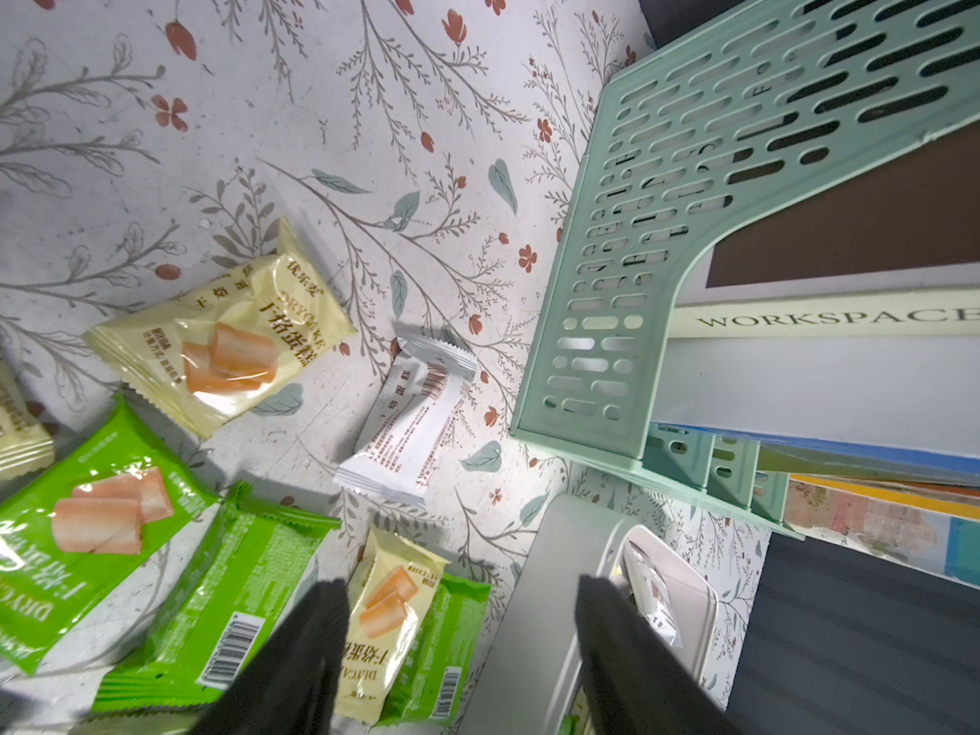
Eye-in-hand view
So in this frame, is the gripper off to the right or the left of the white packet near (389,467)?
right
Which direction should the gripper move sideways to give the pale yellow packet near (397,575) a wide berth?
right
Would advancing the gripper 40 mm along its pointing direction carry the fingertips beyond the point level with the white packet near (389,467)? (yes/no)
no
